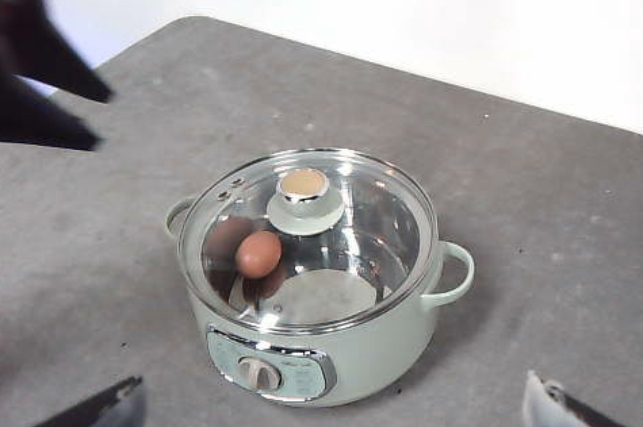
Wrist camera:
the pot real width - 0.232 metres
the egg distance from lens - 0.617 metres
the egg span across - 0.046 metres
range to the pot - 0.489 metres
